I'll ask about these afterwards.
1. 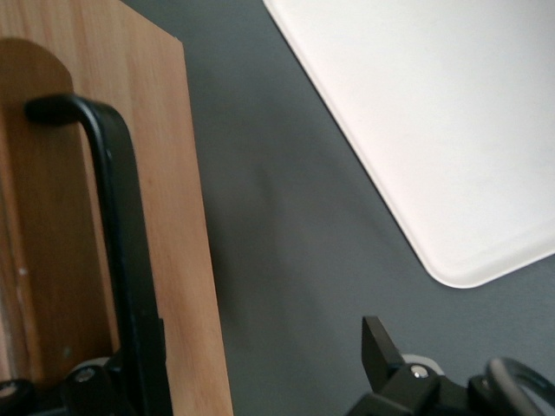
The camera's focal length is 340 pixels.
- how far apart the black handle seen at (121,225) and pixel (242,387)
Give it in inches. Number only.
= 15.0
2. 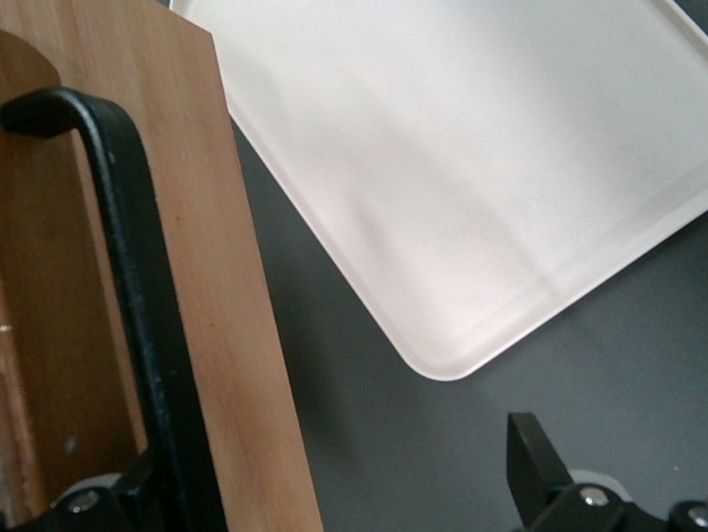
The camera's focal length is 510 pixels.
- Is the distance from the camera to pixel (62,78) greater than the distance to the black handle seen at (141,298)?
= yep
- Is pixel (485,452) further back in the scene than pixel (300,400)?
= nope
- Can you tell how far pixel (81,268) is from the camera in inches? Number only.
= 5.6
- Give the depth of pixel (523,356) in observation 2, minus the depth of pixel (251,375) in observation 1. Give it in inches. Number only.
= -2.6
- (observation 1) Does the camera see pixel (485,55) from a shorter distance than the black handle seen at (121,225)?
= nope
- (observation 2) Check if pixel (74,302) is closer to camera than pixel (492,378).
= yep
